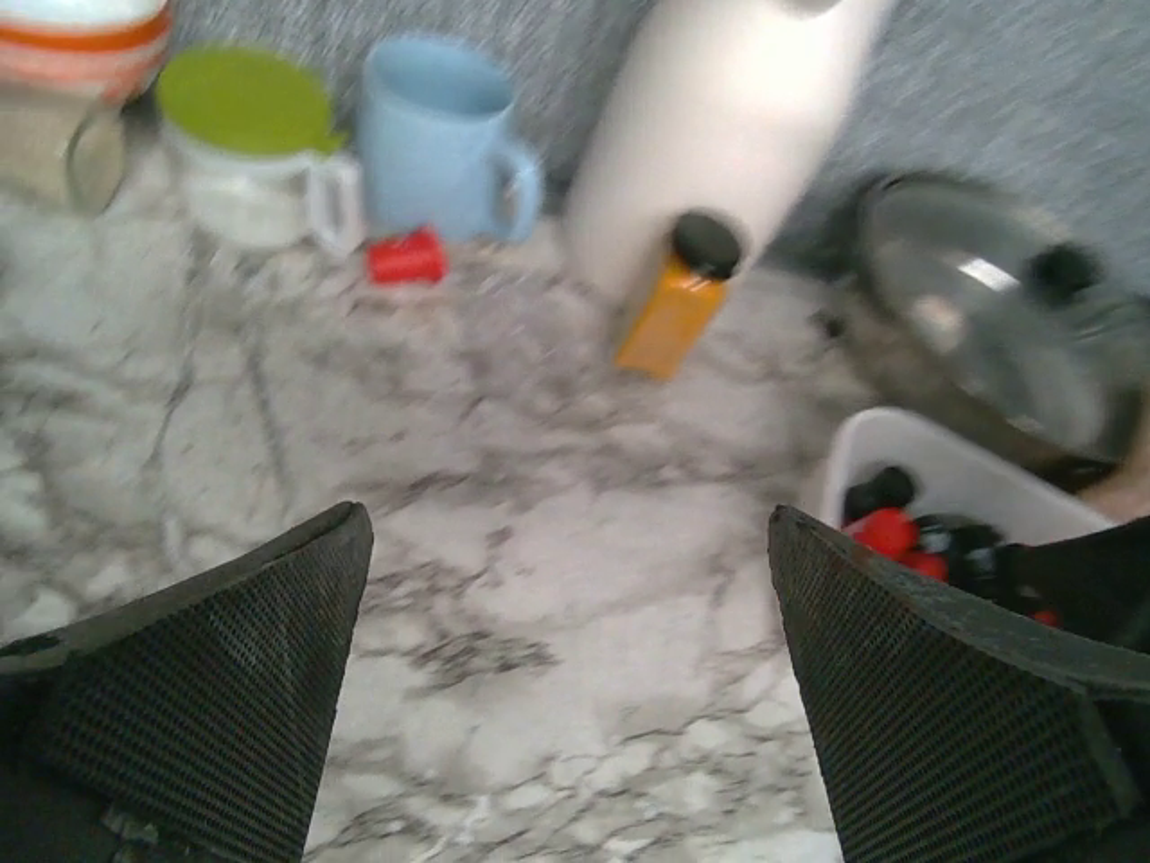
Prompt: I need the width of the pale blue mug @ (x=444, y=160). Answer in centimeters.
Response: 9.2 cm

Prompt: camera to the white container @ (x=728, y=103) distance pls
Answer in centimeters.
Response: 36.0 cm

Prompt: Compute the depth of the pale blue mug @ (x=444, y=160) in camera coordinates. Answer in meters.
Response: 0.405 m

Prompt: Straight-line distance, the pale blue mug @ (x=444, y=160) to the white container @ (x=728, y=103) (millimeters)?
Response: 161 mm

